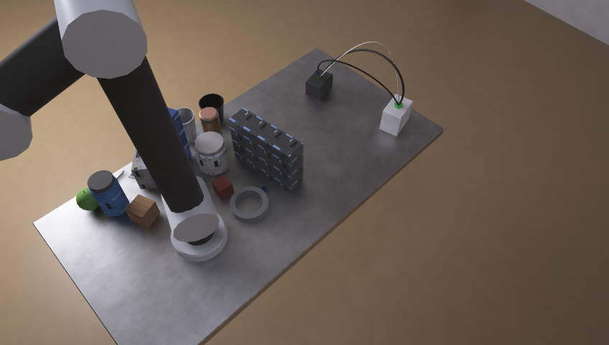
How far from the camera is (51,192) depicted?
2115mm

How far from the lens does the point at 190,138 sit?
1.334 meters

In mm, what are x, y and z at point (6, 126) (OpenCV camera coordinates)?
(-444, -69, 660)

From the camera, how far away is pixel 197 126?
1397 mm

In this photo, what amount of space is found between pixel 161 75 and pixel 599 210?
7.921 ft

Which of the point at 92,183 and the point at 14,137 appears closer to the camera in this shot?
the point at 14,137

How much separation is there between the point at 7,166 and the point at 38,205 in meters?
0.328

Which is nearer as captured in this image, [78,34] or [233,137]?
[78,34]

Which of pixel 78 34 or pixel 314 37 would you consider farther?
pixel 314 37

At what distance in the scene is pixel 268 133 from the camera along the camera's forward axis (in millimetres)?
1165

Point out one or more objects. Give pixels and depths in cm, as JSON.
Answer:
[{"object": "cube", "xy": [222, 187], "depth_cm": 120.7}, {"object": "jar", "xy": [212, 153], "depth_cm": 120.5}]

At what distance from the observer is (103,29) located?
0.581 m

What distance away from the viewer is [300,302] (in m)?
1.801

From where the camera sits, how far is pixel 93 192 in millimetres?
1105

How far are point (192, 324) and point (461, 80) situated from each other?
85.47 inches

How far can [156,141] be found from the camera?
789 millimetres

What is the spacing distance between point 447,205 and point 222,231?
129.9cm

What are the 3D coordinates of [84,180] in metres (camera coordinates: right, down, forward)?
(-1.075, 0.037, 2.162)
